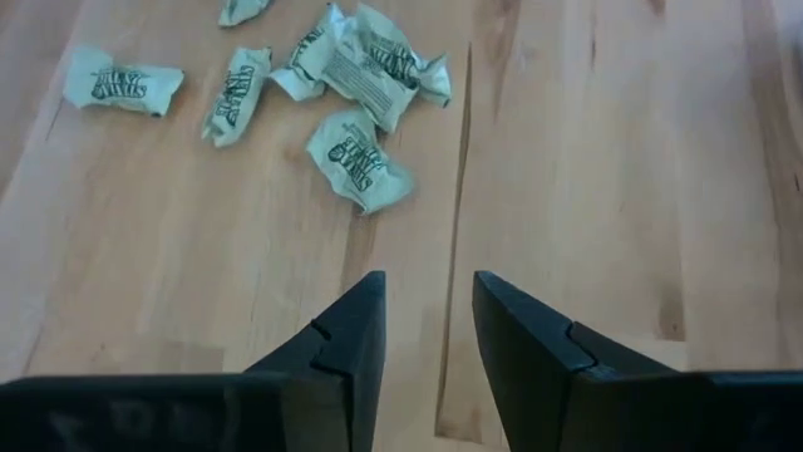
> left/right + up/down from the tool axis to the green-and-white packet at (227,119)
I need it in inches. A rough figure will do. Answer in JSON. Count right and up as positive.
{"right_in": -3, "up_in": 1}
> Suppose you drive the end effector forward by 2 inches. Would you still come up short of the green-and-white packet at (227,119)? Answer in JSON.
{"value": true}
